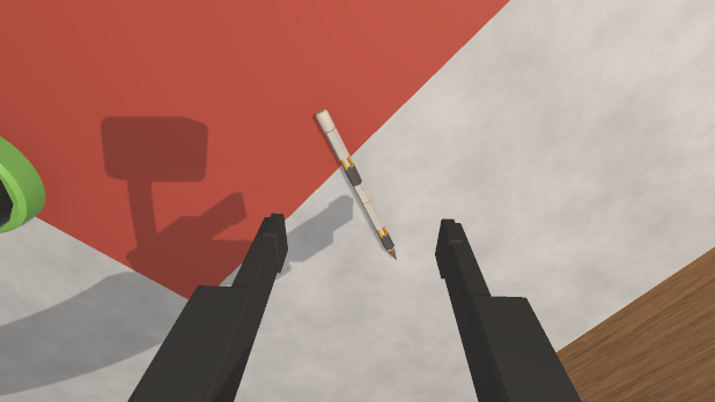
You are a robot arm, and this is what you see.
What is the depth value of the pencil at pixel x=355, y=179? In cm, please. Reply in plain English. The pencil at pixel x=355, y=179 has a depth from the camera of 23.6 cm.
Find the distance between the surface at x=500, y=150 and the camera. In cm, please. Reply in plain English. The surface at x=500, y=150 lies at roughly 23.2 cm from the camera.
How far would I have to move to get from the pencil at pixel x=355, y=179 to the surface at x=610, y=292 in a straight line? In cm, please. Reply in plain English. From the pencil at pixel x=355, y=179 to the surface at x=610, y=292 it is 26.5 cm.
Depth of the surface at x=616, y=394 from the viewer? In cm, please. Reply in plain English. The surface at x=616, y=394 is at a depth of 153.8 cm.
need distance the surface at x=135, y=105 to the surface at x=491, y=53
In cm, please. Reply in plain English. From the surface at x=135, y=105 to the surface at x=491, y=53 it is 23.5 cm.
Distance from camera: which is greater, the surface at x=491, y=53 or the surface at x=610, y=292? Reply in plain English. Ranking the surface at x=491, y=53 and the surface at x=610, y=292 by depth, the farther comes out as the surface at x=610, y=292.
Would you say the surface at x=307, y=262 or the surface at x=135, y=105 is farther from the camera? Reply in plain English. Given the surface at x=307, y=262 and the surface at x=135, y=105, the farther one from the lens is the surface at x=307, y=262.
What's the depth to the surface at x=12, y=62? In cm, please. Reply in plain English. The estimated depth of the surface at x=12, y=62 from the camera is 20.7 cm.
